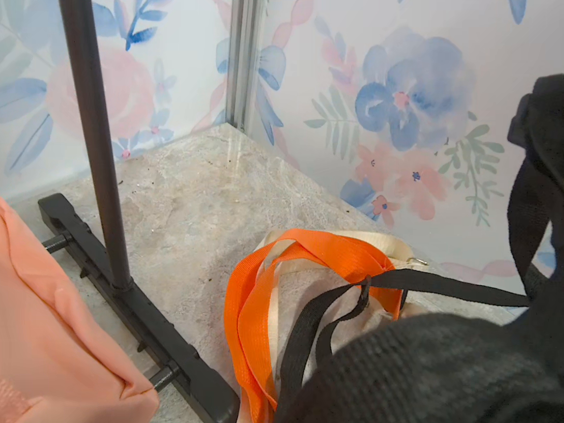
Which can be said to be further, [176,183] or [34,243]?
[176,183]

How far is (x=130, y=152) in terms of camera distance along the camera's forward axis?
1.706 ft

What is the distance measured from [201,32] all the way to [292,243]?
1.199ft

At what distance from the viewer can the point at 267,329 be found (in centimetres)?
33.2

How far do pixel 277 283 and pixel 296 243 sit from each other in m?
0.045

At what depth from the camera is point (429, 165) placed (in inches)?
19.44

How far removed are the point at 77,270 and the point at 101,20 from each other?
27.8cm

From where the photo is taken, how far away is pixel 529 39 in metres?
0.378

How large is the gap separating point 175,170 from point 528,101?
41.8 centimetres

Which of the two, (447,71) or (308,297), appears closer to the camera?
(308,297)

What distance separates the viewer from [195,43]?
0.544 meters

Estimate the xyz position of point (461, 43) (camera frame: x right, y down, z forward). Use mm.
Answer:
(203, -176, 417)

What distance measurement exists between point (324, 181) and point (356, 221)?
142 millimetres

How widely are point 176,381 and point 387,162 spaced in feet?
1.337

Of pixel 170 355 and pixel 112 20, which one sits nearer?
pixel 170 355

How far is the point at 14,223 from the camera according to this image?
0.873 feet

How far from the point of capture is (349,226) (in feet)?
1.602

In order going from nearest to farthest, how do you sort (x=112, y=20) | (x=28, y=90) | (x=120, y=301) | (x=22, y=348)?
1. (x=22, y=348)
2. (x=120, y=301)
3. (x=28, y=90)
4. (x=112, y=20)

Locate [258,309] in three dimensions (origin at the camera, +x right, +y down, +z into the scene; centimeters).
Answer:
(-2.3, 9.0, 32.9)

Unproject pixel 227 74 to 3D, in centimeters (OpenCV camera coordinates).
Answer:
(-9.6, -21.9, 62.5)

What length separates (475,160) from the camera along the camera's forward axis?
1.487ft

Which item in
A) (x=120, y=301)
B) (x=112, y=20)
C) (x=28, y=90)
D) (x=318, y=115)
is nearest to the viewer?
(x=120, y=301)

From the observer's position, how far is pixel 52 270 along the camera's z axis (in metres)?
0.272
